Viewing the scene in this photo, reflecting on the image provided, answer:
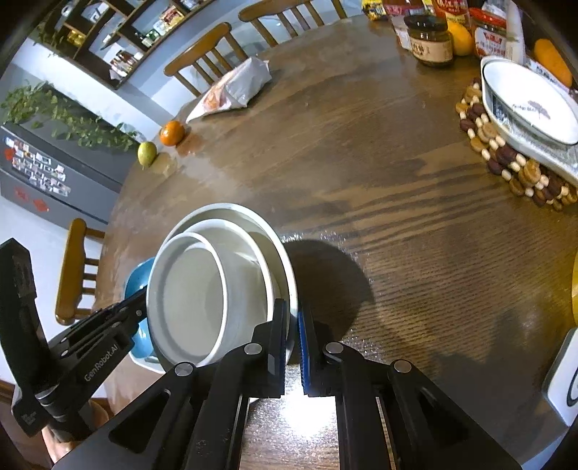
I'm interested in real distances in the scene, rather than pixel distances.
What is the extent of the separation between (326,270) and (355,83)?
24.6 cm

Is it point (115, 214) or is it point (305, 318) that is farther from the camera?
point (115, 214)

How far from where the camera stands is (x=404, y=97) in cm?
18.3

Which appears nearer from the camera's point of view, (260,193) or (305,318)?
(305,318)

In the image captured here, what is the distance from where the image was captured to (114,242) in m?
0.480

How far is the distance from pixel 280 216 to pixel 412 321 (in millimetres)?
147

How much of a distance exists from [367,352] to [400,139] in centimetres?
18.7

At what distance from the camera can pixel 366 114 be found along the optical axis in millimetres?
200

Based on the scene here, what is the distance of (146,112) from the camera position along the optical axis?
41.00 inches

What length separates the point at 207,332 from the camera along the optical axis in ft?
0.499

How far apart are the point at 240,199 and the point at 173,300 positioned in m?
0.140

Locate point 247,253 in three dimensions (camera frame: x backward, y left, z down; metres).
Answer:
(-0.138, 0.024, 0.004)

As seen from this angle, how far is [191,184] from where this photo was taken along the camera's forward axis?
32.2 centimetres

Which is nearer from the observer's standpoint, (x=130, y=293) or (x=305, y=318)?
(x=305, y=318)

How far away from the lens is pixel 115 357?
87 millimetres

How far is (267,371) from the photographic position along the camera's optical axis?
73mm

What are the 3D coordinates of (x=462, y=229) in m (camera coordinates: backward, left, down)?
(-0.128, -0.130, -0.013)
